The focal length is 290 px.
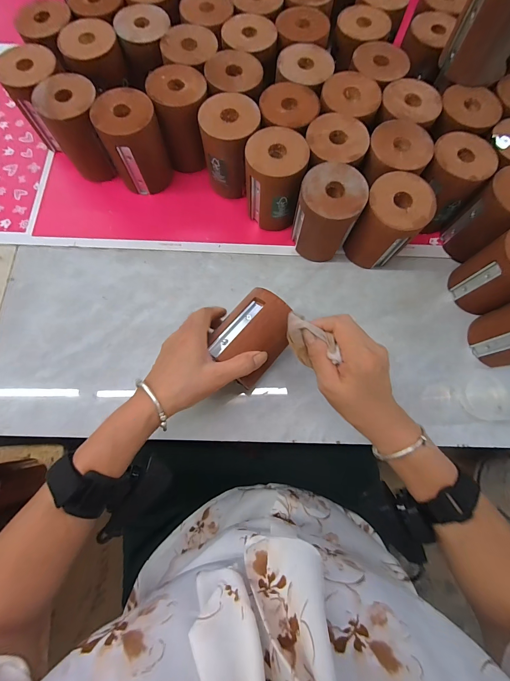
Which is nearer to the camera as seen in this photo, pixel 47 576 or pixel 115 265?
pixel 47 576

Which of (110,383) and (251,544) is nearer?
(251,544)

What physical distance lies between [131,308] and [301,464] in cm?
35.4

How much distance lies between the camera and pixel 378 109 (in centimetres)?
38.6

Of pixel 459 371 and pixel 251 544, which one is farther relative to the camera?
pixel 459 371

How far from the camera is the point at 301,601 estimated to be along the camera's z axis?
6.72 inches

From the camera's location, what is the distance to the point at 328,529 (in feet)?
1.081

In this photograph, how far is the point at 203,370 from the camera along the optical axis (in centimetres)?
28.2

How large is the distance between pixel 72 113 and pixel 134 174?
3.58 inches

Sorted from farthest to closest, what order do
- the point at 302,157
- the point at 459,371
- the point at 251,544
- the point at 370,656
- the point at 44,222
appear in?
the point at 44,222, the point at 459,371, the point at 302,157, the point at 251,544, the point at 370,656

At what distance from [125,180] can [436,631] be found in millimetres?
597

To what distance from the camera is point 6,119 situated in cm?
49.6

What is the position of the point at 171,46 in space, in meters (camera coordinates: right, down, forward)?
(-0.118, -0.415, 0.406)

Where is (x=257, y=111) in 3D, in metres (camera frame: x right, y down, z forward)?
(0.003, -0.297, 0.374)

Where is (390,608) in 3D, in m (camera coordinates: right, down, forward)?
(0.089, 0.176, 0.189)

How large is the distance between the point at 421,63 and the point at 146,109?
420mm

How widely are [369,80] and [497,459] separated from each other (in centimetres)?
119.4

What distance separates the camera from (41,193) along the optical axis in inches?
17.95

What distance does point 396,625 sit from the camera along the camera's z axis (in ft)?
0.586

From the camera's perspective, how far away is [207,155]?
39.8 centimetres

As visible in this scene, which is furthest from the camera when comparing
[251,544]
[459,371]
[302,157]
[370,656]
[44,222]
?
[44,222]

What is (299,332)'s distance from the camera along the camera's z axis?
29.0cm

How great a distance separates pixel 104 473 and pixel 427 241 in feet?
1.706
